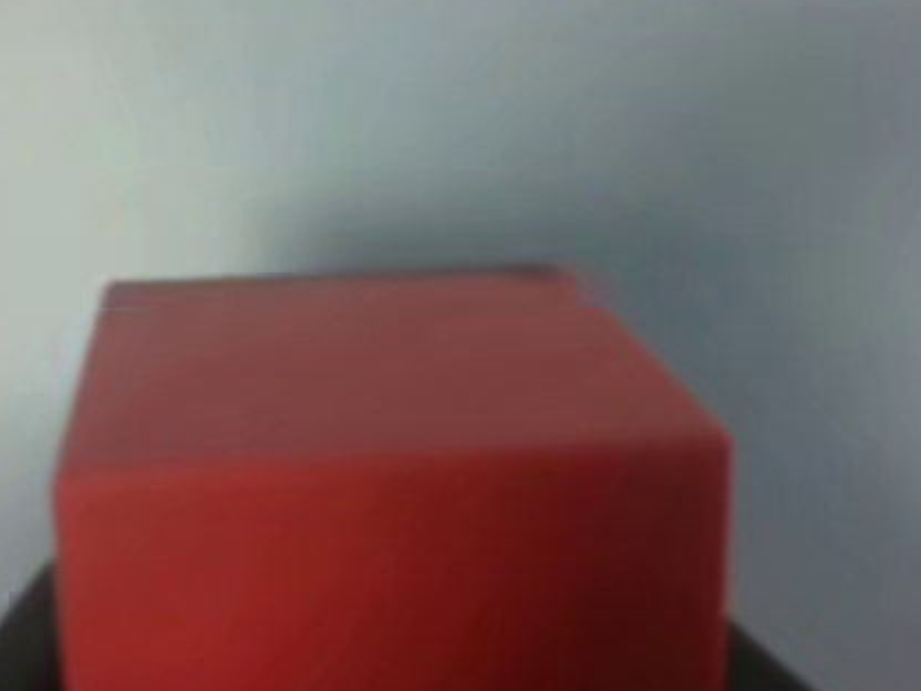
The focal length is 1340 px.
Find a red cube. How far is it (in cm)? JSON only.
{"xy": [386, 550], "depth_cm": 9.6}
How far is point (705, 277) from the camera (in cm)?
17.9
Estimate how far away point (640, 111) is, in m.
0.175
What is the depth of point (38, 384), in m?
0.177
